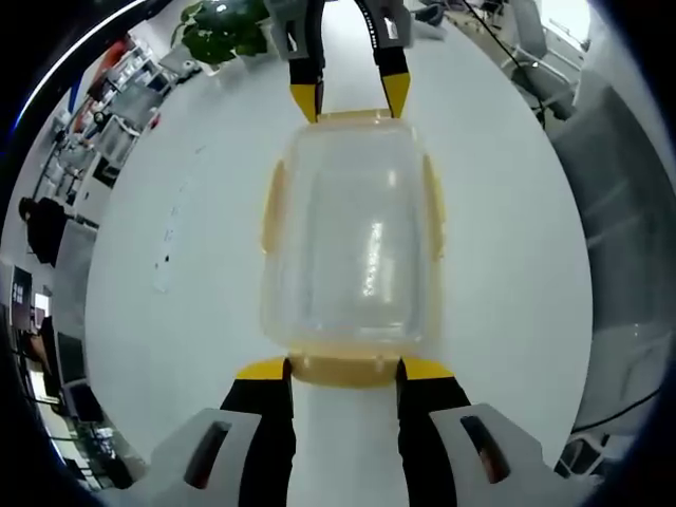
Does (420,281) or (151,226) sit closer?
(420,281)

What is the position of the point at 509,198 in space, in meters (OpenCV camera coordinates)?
(0.184, -0.063, 0.194)

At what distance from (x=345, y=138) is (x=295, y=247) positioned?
4.72 inches

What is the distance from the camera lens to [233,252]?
23.8 cm

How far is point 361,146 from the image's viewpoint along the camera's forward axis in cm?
20.6

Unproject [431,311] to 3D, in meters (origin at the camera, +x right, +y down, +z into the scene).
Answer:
(0.076, 0.049, 0.180)

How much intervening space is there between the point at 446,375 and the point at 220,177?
345mm

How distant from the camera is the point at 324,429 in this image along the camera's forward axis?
0.17 m

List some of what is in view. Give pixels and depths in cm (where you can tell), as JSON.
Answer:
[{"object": "potted plant", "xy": [228, 33]}, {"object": "white table", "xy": [179, 275], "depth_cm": 25.0}, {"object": "side latches", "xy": [273, 205]}, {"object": "clear plastic food container", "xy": [348, 233]}]

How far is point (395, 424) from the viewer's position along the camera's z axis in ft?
0.52

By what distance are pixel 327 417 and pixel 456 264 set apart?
0.618 feet

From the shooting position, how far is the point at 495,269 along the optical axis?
180 mm

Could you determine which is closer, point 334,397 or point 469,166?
point 334,397

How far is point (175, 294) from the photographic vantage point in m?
0.24

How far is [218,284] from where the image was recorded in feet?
0.76

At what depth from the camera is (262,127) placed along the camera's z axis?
29.6 centimetres

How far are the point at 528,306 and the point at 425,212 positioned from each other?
0.475 feet

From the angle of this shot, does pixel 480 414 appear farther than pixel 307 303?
No
